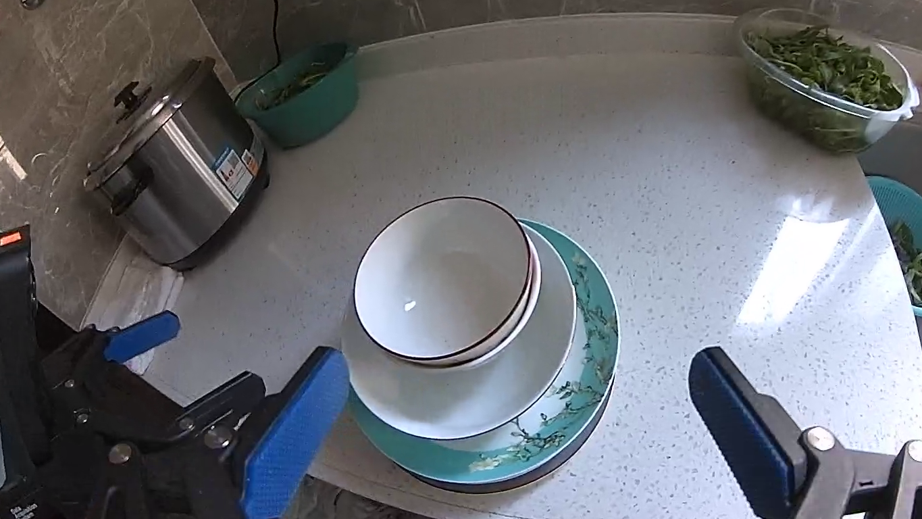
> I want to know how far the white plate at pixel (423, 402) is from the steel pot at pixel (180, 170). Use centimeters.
Approximately 39.7 cm.
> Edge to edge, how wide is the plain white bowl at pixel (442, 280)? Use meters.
Approximately 0.118 m.
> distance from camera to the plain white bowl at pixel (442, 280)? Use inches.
Approximately 10.3 in.
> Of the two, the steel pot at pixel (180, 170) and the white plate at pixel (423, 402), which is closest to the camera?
The white plate.
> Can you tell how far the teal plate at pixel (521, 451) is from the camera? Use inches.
Approximately 8.8 in.
